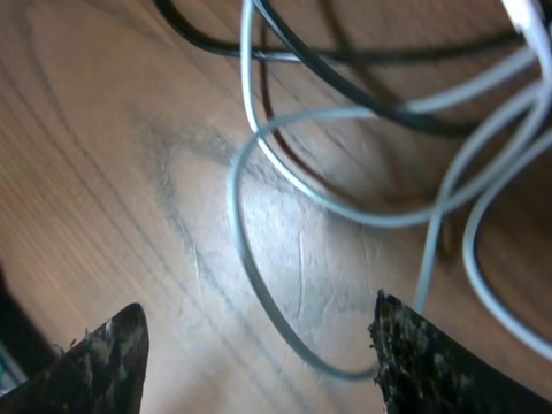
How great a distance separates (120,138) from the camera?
6.84 inches

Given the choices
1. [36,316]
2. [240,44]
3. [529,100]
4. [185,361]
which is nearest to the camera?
[529,100]

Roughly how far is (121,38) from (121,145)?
0.158 ft

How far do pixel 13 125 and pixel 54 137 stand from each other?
0.036 meters

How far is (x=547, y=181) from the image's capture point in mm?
115

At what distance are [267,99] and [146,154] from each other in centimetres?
6.5

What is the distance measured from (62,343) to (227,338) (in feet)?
0.408

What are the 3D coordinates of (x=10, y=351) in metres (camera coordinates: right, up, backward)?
(-0.164, -0.089, -0.218)

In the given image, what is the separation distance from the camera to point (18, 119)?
0.654 feet

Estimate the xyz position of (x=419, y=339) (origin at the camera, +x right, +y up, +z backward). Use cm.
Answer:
(2.9, -2.7, -7.8)

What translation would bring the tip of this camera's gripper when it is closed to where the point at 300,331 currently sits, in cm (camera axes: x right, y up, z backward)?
(1.7, -1.8, -6.2)

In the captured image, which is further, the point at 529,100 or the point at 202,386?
the point at 202,386

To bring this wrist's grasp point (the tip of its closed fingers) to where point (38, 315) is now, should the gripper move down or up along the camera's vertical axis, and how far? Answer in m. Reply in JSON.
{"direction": "down", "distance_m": 0.036}

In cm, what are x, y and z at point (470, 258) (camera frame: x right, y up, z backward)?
(6.4, -1.7, -12.7)

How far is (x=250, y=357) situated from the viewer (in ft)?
0.556

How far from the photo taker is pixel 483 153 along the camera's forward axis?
0.120 meters

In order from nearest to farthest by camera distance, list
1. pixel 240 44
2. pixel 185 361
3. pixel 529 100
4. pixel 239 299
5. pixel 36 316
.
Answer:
1. pixel 529 100
2. pixel 240 44
3. pixel 239 299
4. pixel 185 361
5. pixel 36 316

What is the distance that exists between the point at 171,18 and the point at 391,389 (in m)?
0.152

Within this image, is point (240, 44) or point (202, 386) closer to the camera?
point (240, 44)

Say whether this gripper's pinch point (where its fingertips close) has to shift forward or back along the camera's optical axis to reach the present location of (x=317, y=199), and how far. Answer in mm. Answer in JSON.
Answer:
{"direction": "forward", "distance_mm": 47}

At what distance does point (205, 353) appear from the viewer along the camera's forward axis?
180 millimetres

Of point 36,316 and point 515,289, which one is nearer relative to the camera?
point 515,289

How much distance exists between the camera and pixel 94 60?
0.560 feet

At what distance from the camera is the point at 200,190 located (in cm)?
16.2

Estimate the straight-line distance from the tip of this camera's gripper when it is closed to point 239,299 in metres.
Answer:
0.072

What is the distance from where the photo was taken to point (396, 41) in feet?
0.401
